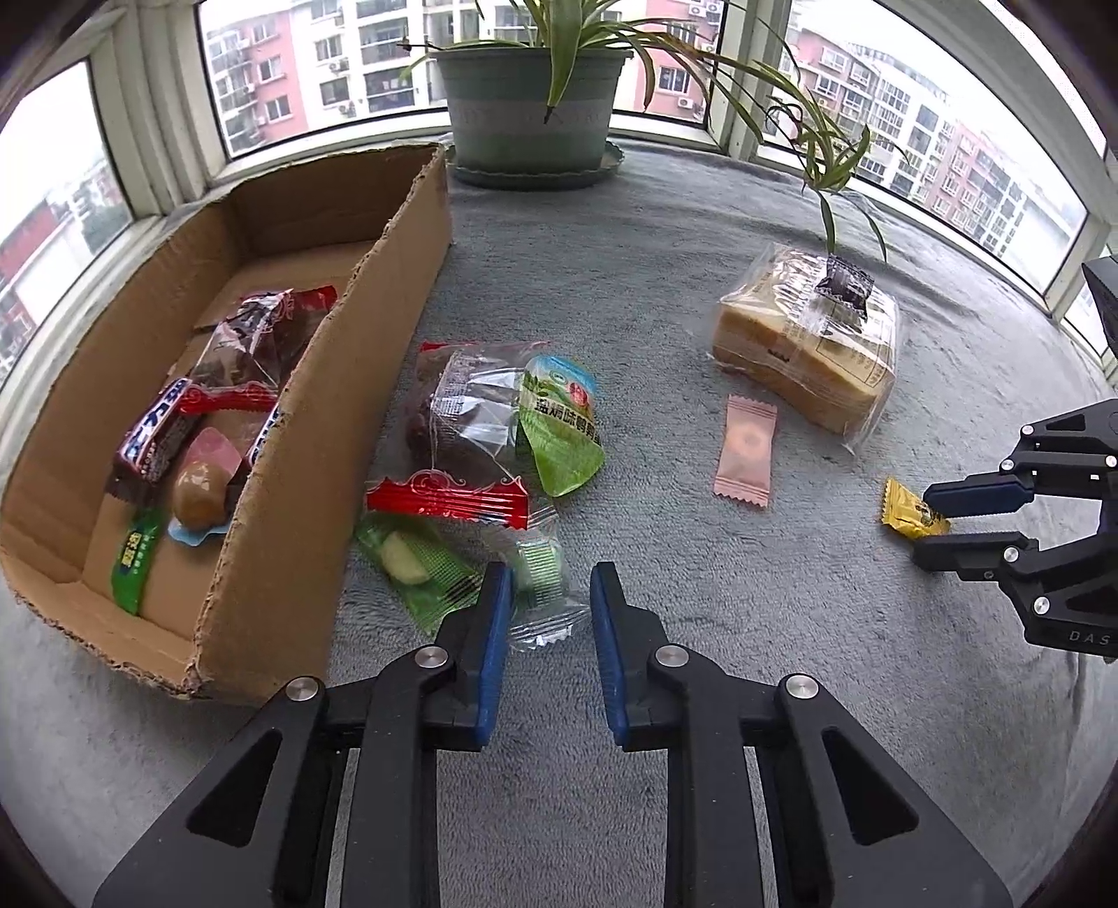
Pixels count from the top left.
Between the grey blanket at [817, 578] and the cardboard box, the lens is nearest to the cardboard box.
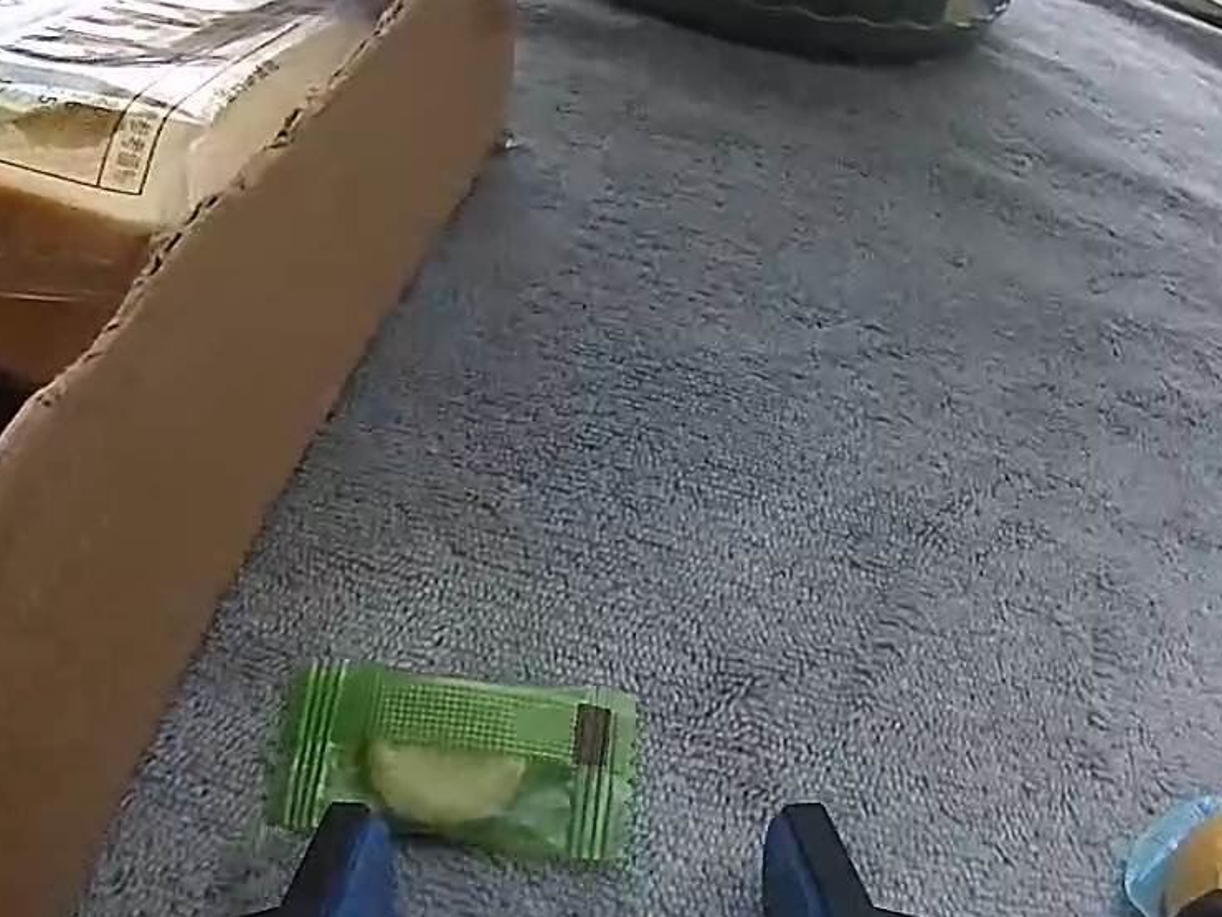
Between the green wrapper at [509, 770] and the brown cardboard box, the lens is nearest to the brown cardboard box.
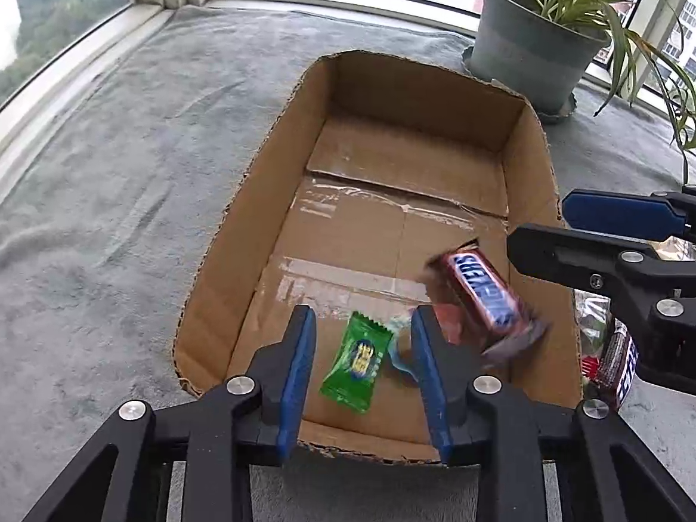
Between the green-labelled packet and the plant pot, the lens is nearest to the green-labelled packet.
